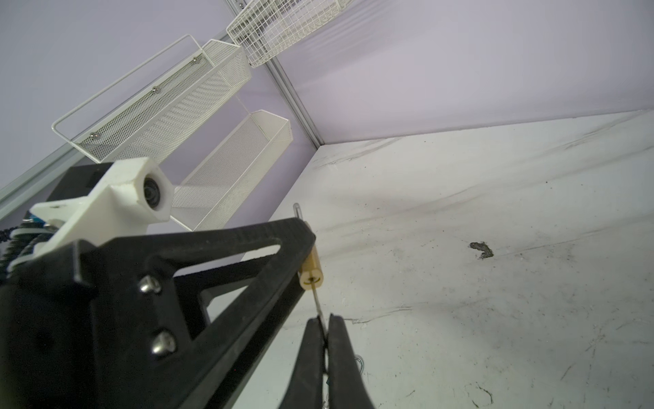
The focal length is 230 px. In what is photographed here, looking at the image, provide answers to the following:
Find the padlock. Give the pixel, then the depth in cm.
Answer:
[311, 271], 10.8 cm

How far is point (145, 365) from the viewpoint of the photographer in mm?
67

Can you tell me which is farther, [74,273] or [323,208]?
[323,208]

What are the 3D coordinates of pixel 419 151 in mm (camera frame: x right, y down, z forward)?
(225, -101, 537)

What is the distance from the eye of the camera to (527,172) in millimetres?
373

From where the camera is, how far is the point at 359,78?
23.10 inches

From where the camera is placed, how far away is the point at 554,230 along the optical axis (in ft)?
1.002

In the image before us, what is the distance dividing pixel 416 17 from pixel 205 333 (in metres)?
0.550

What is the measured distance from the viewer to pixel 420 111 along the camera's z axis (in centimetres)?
55.9

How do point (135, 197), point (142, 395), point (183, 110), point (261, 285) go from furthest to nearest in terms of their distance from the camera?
point (183, 110), point (135, 197), point (261, 285), point (142, 395)

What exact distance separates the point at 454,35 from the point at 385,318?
1.563ft

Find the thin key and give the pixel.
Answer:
(317,301)

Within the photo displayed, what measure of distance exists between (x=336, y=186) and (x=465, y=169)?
29.5 centimetres

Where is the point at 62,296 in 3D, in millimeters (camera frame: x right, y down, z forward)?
(-78, 27, 68)

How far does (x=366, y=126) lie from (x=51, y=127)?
670 millimetres

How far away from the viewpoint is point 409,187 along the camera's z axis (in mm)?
482

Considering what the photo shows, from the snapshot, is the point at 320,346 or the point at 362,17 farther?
the point at 362,17

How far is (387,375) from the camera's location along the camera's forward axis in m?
0.298

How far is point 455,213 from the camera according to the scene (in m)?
0.392
